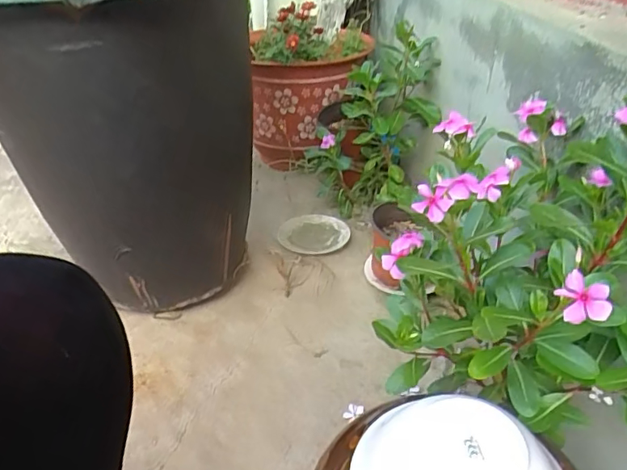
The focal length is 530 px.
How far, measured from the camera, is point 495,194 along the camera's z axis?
1.662 feet

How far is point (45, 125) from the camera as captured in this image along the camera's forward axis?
75.0cm

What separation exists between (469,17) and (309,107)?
1.563 feet

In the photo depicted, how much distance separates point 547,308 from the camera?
429mm

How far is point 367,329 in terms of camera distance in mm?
919

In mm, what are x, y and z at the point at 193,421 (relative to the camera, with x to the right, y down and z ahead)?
(-176, 274, 777)

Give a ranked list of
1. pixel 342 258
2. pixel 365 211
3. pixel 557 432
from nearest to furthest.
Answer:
pixel 557 432 < pixel 342 258 < pixel 365 211

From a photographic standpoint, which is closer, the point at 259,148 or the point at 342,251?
the point at 342,251

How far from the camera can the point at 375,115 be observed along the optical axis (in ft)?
3.576

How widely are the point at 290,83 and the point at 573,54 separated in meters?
0.714

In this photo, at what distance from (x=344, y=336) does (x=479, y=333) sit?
467 mm

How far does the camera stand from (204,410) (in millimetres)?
791

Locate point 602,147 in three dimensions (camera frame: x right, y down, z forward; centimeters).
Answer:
(24.8, -7.5, 45.5)

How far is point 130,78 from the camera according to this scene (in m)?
0.718

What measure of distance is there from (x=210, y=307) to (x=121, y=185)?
286 millimetres

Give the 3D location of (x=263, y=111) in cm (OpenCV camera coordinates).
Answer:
(-12.6, -30.9, 132.3)

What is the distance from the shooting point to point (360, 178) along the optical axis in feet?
3.837

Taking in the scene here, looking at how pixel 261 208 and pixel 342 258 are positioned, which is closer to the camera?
pixel 342 258

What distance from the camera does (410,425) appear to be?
0.484 m

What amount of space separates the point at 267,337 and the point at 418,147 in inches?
19.04

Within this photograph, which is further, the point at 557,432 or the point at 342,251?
the point at 342,251

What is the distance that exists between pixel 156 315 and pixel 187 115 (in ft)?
1.193

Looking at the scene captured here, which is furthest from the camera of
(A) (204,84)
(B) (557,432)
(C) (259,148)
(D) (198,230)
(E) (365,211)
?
(C) (259,148)
